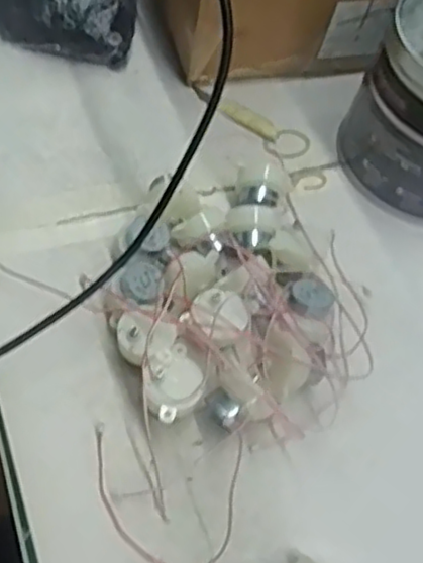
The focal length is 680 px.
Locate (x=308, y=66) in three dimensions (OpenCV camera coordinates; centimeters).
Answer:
(6.9, -16.0, 52.9)

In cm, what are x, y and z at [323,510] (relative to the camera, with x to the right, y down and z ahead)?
(5.6, 11.9, 36.1)

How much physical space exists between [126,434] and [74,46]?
0.992ft

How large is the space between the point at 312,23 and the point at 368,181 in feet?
0.402

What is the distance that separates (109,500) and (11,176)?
0.742 feet

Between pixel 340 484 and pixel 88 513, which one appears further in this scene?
pixel 340 484

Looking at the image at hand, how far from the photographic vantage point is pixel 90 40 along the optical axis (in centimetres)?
49.6

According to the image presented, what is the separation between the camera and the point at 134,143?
0.478m

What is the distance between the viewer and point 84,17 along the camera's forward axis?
1.620ft

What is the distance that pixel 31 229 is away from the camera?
42.0 cm

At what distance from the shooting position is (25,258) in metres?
0.408

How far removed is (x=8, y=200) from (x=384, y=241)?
0.807ft

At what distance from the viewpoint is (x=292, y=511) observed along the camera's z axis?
357 millimetres

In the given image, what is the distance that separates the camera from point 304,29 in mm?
501

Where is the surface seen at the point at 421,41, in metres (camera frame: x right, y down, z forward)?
(0.141, -0.164, 0.501)

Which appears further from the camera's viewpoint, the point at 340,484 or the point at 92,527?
the point at 340,484

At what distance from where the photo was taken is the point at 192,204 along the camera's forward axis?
0.422 meters

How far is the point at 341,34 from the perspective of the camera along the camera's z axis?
0.511 meters

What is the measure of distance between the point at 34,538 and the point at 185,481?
0.268 feet

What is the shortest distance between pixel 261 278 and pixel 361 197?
128 millimetres
